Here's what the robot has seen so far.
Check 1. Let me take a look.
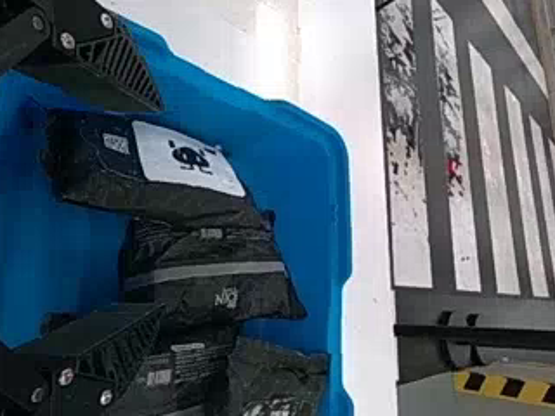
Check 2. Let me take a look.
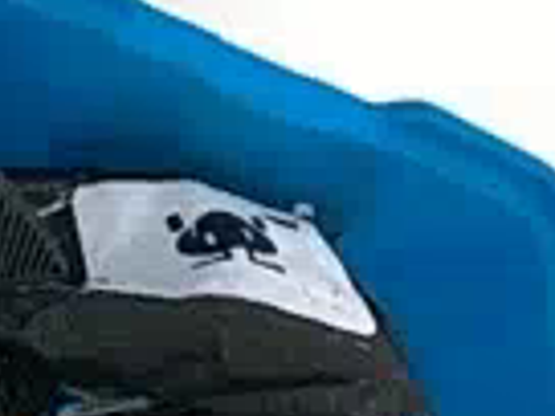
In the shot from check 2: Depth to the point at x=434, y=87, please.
Looks like 38.2 centimeters.

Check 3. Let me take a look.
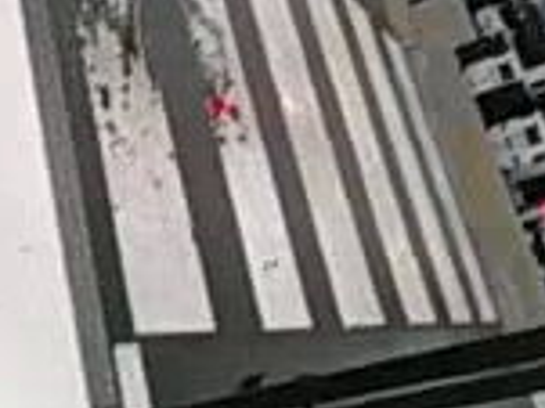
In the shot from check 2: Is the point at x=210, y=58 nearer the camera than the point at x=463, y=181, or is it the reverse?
That would be the point at x=210, y=58.

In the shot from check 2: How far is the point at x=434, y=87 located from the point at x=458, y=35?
roughly 3.7 centimeters

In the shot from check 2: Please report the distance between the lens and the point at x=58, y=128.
The depth is 23.5 centimeters.

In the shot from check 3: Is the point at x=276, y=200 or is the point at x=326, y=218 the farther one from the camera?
The point at x=326, y=218, I'd say.

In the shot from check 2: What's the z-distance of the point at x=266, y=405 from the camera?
Looks like 21.6 centimeters.

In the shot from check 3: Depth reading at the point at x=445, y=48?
It's about 684.3 centimeters away.

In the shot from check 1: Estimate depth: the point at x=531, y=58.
Roughly 505.9 centimeters from the viewpoint.

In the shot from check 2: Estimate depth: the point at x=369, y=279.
29.7 centimeters from the camera.

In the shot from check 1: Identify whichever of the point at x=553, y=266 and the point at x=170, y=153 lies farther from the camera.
The farther one is the point at x=553, y=266.

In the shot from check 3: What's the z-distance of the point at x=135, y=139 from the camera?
Somewhere near 212.9 centimeters.

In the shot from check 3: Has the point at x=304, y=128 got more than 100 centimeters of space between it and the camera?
yes

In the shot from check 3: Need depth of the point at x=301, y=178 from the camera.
Somewhere near 326.3 centimeters.

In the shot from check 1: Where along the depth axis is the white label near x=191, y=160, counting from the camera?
Estimated at 25.0 centimeters.

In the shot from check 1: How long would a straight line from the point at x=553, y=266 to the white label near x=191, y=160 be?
I'd say 488.6 centimeters.

